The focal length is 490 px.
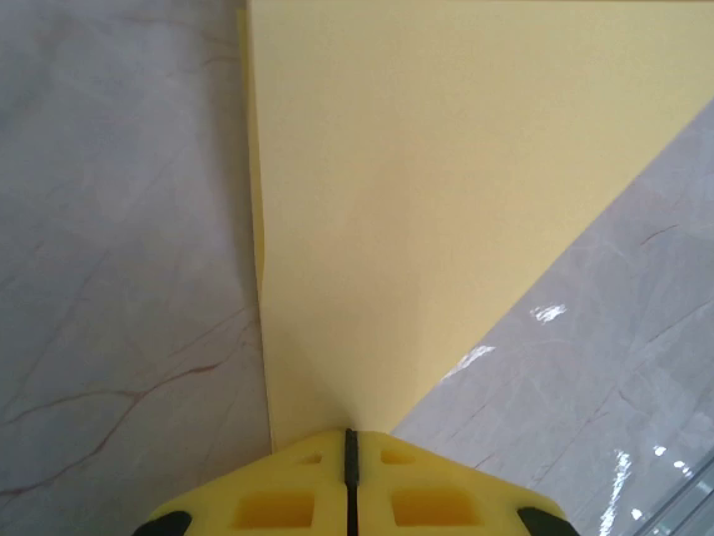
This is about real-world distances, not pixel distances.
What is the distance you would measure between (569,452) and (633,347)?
0.037m

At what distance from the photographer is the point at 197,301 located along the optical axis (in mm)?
69

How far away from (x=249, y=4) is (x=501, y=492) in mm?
71

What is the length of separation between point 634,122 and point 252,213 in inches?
3.62

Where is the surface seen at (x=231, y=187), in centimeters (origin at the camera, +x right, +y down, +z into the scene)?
(-1.7, -1.1, 6.6)

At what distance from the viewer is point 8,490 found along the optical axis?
62 mm

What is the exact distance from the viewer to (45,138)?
5.3cm

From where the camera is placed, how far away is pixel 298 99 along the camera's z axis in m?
0.067

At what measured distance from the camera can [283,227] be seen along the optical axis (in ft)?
0.235

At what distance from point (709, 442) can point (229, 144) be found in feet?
0.829

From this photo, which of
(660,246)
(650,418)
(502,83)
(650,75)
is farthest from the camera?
(650,418)

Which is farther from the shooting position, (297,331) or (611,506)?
(611,506)

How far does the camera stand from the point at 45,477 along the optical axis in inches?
2.54

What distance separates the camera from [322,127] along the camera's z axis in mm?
70

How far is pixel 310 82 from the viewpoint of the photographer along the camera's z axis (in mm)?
67

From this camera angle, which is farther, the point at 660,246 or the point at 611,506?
the point at 611,506

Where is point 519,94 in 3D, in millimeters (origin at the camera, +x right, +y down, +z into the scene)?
(29, -31, 89)

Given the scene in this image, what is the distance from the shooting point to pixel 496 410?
0.119 m

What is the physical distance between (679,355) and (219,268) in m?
0.169

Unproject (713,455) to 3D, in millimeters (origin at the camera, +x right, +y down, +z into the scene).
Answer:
(166, 88, 230)

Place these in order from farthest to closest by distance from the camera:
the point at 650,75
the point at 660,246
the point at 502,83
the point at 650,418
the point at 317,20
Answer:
the point at 650,418, the point at 660,246, the point at 650,75, the point at 502,83, the point at 317,20

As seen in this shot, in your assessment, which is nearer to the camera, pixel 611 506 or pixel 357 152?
pixel 357 152
